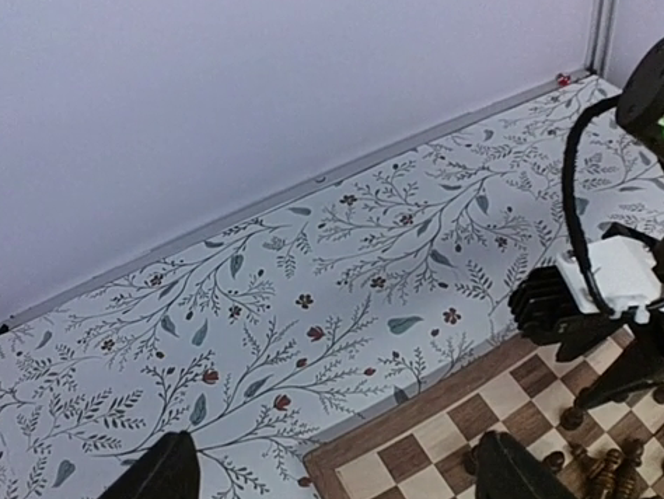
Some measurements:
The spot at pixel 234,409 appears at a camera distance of 39.7 cm.
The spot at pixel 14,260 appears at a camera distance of 47.8 cm.
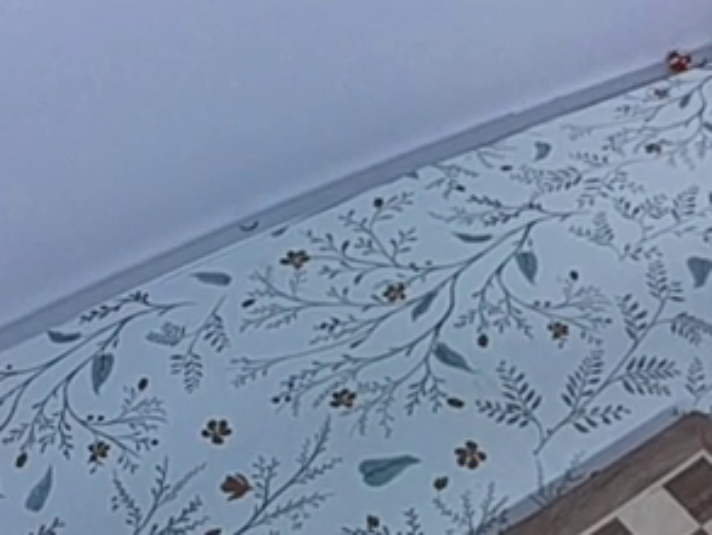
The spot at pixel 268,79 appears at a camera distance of 56.5 cm.
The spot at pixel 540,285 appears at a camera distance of 52.4 cm.
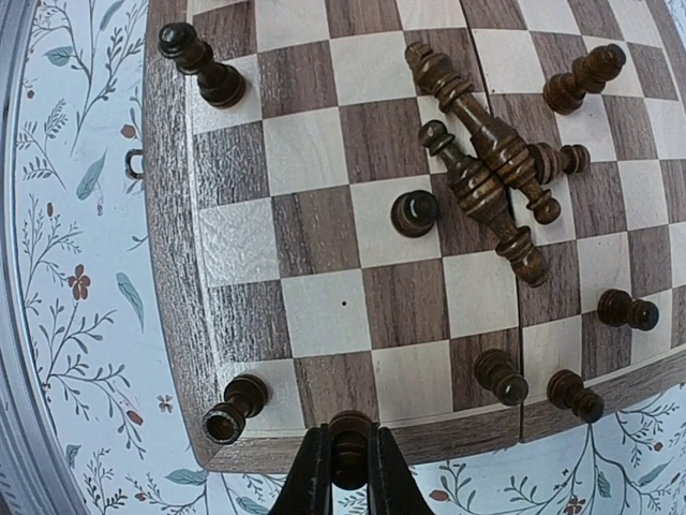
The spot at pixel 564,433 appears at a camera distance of 15.4 cm.
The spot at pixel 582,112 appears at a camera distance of 12.5 cm.
